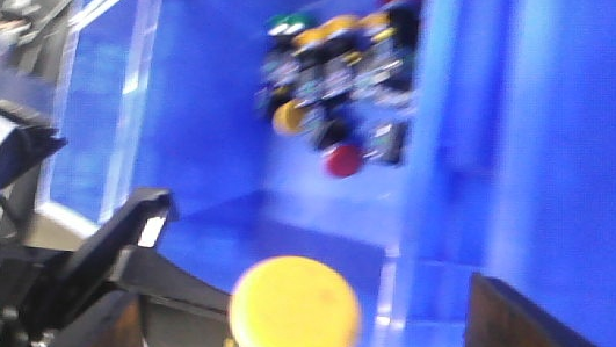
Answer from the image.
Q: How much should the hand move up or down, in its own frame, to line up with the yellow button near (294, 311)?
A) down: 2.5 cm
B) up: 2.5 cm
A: A
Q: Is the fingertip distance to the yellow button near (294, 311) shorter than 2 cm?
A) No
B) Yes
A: A
